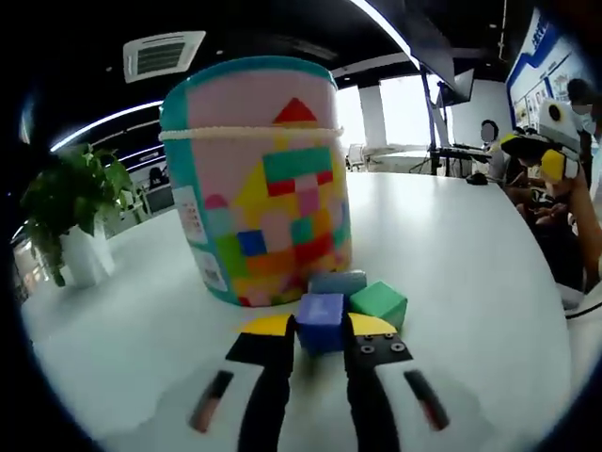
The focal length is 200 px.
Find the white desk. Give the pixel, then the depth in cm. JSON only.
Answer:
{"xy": [451, 245], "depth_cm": 21.1}

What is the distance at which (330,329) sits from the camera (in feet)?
0.345

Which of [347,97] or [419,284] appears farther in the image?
[347,97]

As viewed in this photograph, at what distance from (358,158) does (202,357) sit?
4.677 meters

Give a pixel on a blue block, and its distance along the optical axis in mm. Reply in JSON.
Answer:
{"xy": [321, 320], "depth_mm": 108}

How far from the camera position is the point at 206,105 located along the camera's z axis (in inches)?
4.00

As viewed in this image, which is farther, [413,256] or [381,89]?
[381,89]

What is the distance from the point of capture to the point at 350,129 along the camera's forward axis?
4.635 m

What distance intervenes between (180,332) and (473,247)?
1.128ft

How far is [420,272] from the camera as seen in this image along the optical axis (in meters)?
0.179

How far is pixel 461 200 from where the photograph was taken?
366 mm

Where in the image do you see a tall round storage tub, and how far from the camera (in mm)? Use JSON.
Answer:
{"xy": [256, 179], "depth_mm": 127}

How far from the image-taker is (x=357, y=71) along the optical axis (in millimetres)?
3307

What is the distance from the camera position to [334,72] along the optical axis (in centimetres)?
346.6

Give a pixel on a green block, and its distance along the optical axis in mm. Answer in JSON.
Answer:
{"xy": [380, 303], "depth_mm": 115}

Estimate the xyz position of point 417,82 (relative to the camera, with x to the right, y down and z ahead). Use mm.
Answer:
(2363, -3364, 3161)

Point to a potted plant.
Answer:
(74,212)

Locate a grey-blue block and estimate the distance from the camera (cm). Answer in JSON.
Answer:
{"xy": [339, 282], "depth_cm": 14.5}

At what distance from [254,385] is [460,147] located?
1.701 meters

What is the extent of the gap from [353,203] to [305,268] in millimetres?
294

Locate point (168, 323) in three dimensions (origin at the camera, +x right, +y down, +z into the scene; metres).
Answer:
(-0.147, 0.095, 0.143)

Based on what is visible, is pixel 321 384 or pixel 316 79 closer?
pixel 321 384

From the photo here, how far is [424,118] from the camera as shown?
346.7 cm
